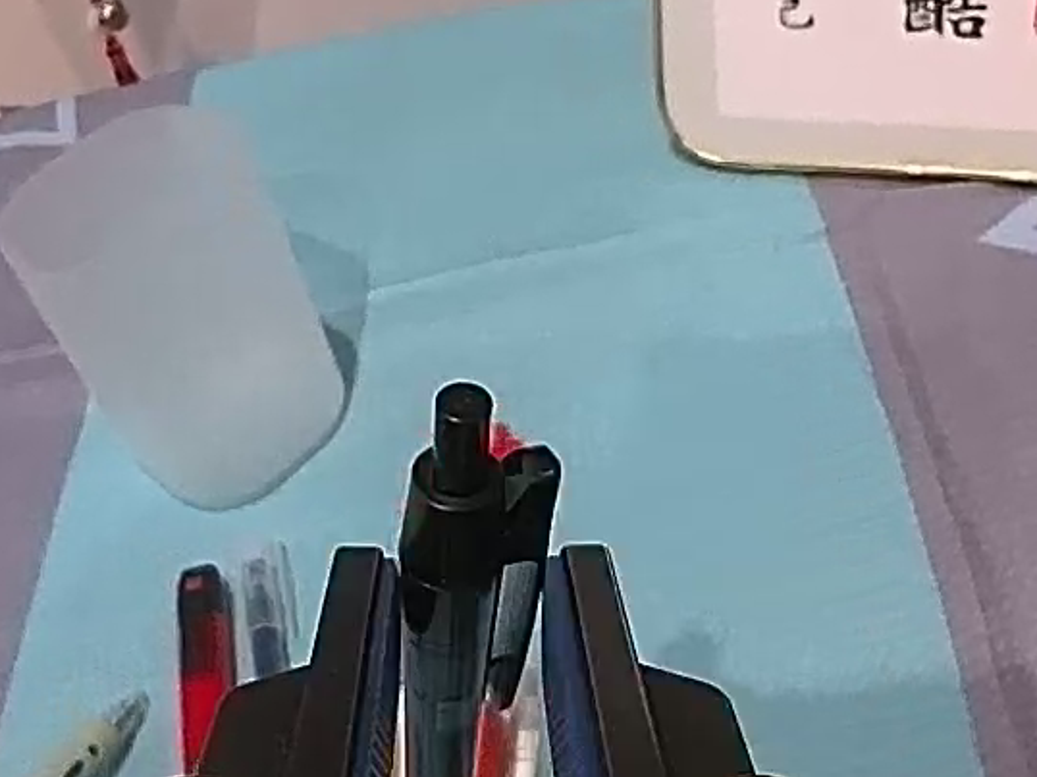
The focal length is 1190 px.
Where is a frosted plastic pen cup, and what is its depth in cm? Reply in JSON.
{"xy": [149, 249], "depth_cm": 29.1}
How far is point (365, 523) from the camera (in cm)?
32.8
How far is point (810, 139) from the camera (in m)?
0.39
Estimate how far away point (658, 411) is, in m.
0.33
